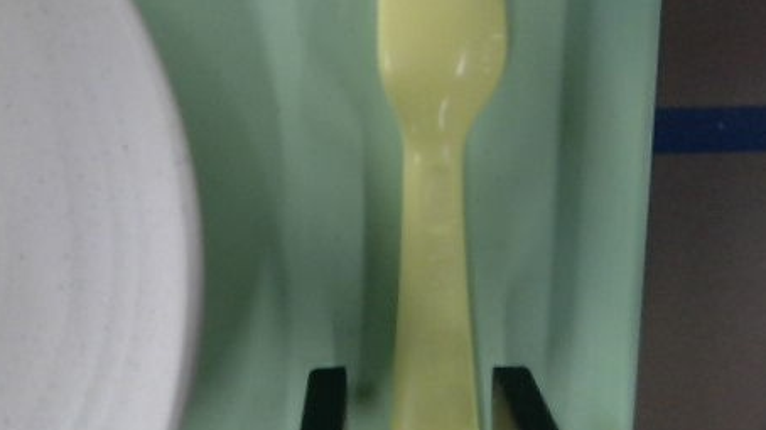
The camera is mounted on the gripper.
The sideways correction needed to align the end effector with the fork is 0.5 cm to the right.
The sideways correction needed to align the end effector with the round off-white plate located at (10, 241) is 8.1 cm to the left.
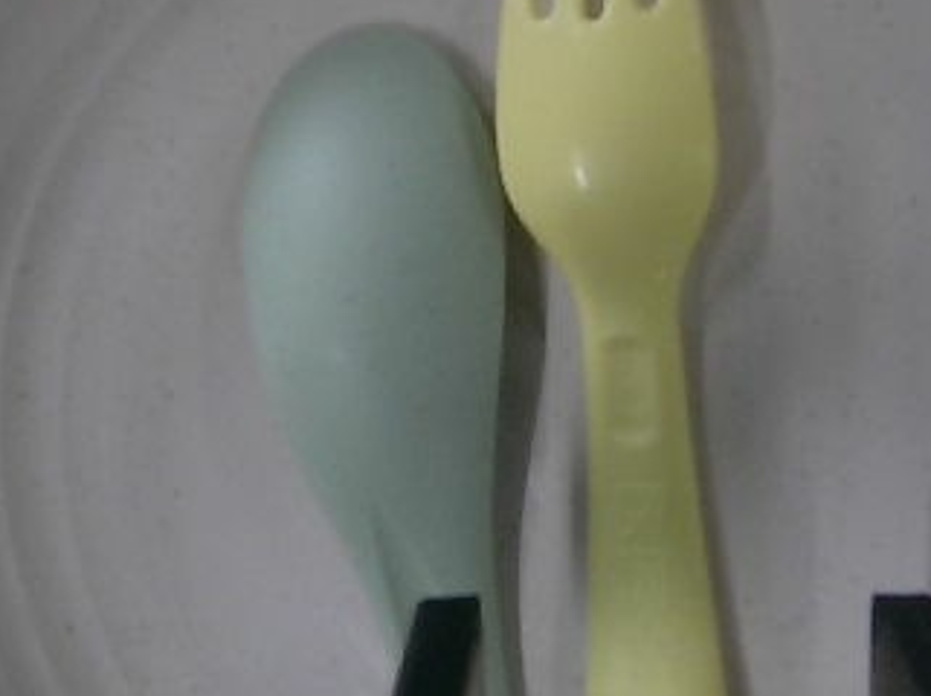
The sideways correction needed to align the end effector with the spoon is 3.7 cm to the left.
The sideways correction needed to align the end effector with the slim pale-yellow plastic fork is 0.8 cm to the left.
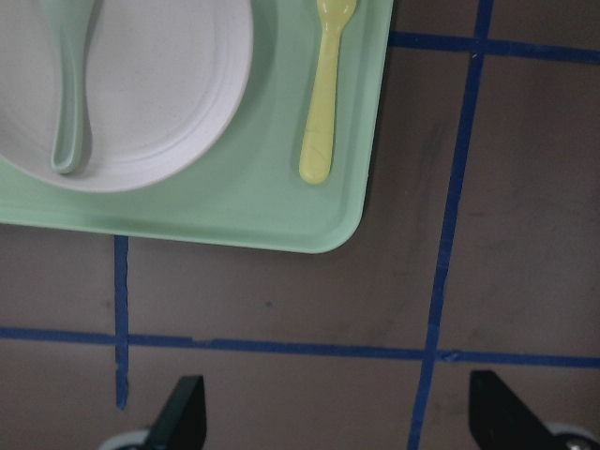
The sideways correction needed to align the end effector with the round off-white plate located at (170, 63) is 10.1 cm to the left.
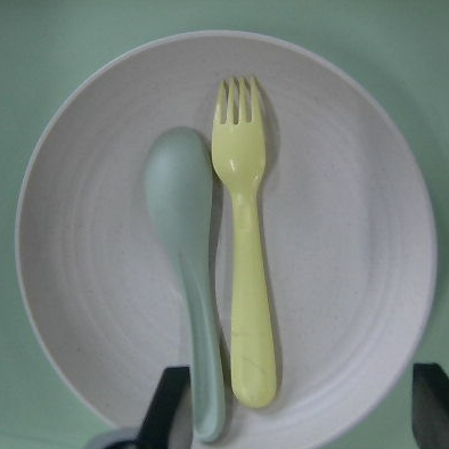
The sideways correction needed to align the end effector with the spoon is 5.2 cm to the left.
